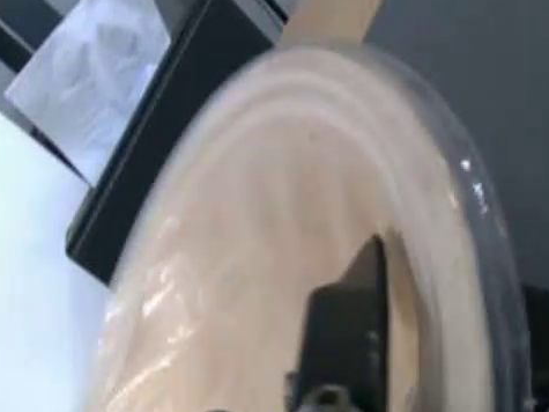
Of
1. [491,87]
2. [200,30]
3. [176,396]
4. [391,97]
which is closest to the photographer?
[391,97]

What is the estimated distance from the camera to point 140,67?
1.579ft

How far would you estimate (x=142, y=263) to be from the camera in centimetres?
20.2

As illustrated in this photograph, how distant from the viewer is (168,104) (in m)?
0.446

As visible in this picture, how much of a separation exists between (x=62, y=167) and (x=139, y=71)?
173 millimetres

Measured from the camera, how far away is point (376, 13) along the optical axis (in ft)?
1.242

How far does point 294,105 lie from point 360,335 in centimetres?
7.4

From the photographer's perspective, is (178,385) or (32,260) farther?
(32,260)

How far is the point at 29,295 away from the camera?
607mm

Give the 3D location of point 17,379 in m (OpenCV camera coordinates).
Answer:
(-0.256, 0.133, 0.607)

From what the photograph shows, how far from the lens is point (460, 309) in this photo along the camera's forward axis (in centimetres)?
10.9

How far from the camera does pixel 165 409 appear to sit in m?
0.187

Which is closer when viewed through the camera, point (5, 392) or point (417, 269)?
point (417, 269)

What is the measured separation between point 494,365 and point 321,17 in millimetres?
429

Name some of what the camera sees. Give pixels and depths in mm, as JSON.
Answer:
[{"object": "bowl", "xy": [261, 331], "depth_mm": 176}]

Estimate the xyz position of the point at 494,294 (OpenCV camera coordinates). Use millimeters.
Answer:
(44, 13, 108)

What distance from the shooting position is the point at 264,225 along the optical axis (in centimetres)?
18.0

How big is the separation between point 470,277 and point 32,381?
0.589 m
